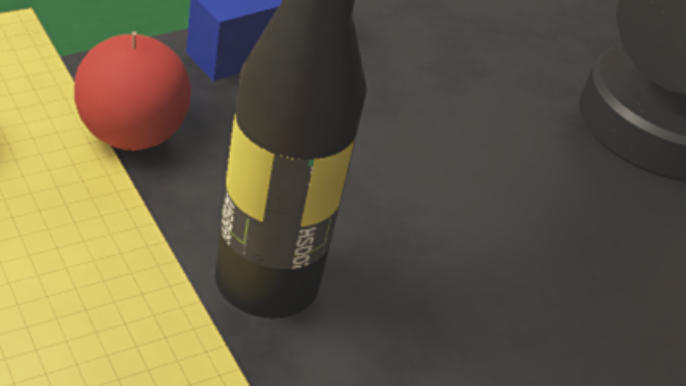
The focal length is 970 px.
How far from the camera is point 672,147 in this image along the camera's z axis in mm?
665

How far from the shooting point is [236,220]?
19.48 inches

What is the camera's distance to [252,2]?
673mm

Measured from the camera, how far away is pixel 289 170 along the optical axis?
459 millimetres

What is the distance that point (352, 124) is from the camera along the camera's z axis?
18.03 inches

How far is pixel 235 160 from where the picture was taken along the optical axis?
47.7 centimetres

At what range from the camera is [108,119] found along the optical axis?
1.874 ft

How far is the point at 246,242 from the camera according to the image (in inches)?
19.60

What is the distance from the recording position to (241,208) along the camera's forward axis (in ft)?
1.597
